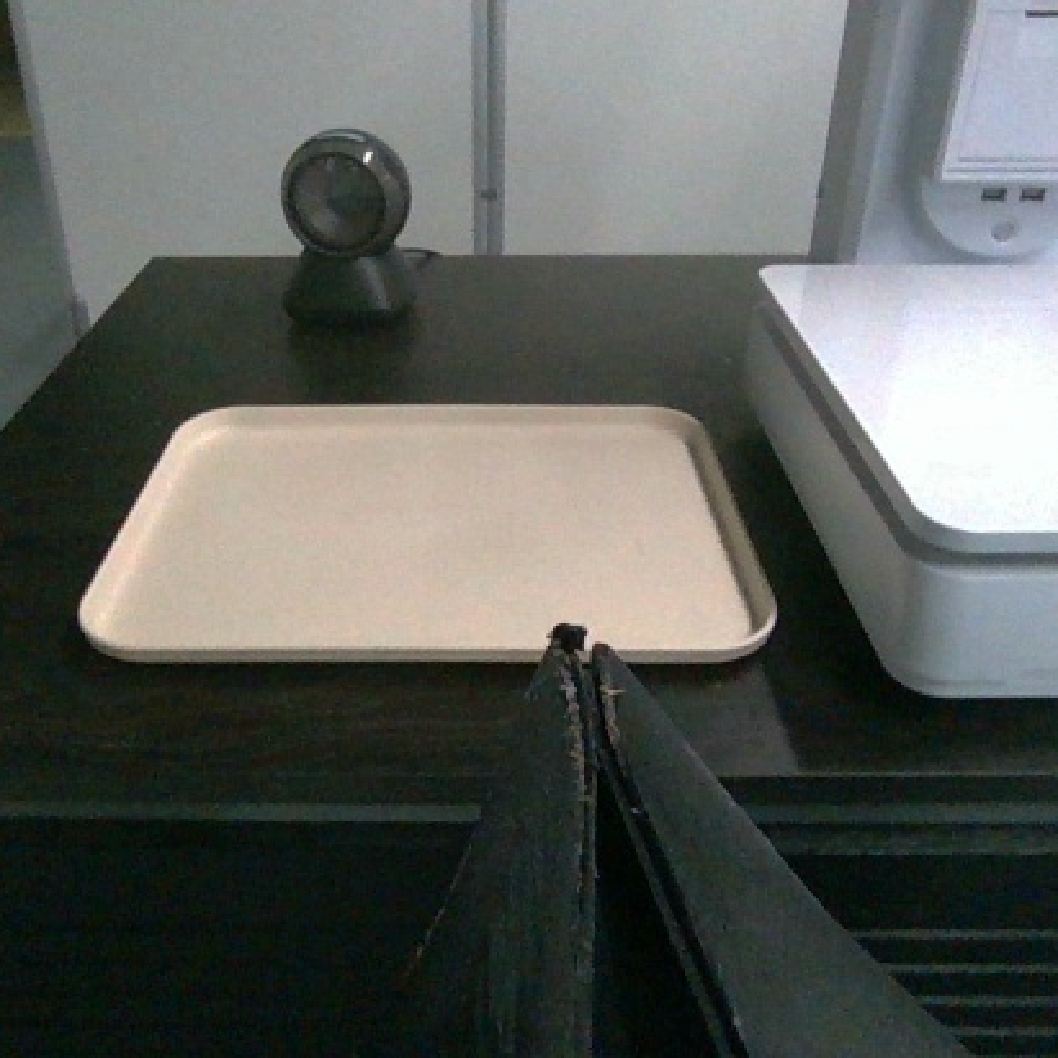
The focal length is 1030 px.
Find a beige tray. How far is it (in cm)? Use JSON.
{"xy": [294, 531], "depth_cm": 52.1}
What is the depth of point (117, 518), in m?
0.53
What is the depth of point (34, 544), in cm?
51.0
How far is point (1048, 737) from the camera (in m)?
0.39
